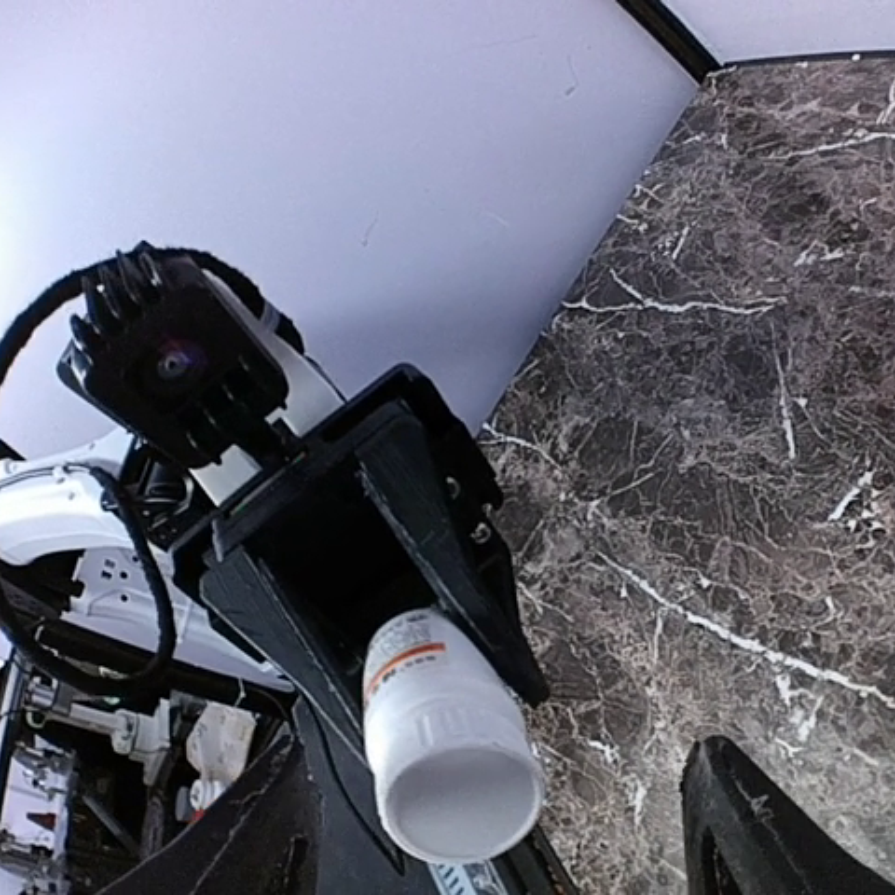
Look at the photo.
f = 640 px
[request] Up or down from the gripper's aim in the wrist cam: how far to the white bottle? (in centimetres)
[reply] down 0.6 centimetres
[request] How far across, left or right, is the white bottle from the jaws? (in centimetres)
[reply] left 0.8 centimetres
